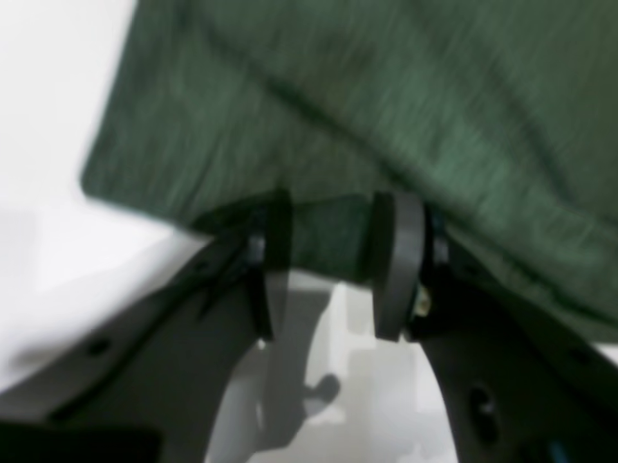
Where along the depth axis is point (x=118, y=107), counting from the camera? Answer: roughly 110 mm
Point to a white table, then give the depth in mm. Answer: (x=10, y=270), 104 mm
What's the front-to-back distance from point (x=145, y=96) to point (x=305, y=382), relative to the camera? Answer: roughly 21 mm
